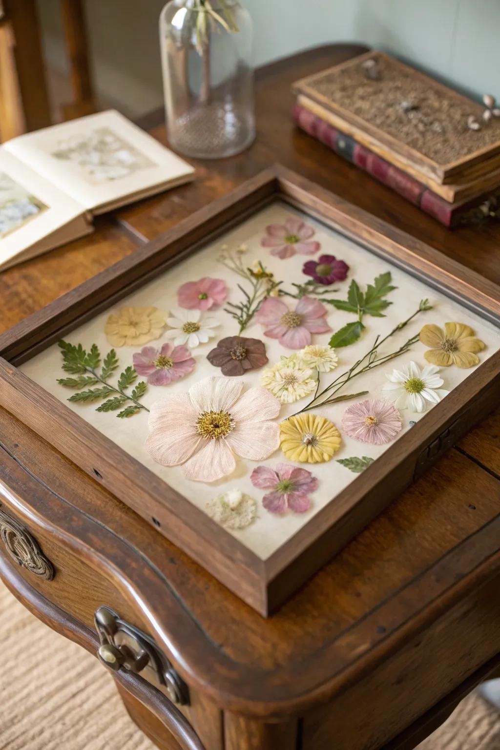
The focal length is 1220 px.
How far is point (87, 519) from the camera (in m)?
0.737
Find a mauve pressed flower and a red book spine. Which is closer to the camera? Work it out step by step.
Mauve pressed flower: at (292, 321), depth: about 81.9 cm
Red book spine: at (375, 166), depth: about 95.9 cm
Compare the depths: 81.9 < 95.9
Answer: mauve pressed flower
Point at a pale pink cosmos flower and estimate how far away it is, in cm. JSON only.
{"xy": [213, 428], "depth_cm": 75.2}
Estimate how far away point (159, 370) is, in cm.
79.0
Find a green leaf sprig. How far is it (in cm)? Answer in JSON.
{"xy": [94, 378], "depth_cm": 78.1}
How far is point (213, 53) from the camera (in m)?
0.981
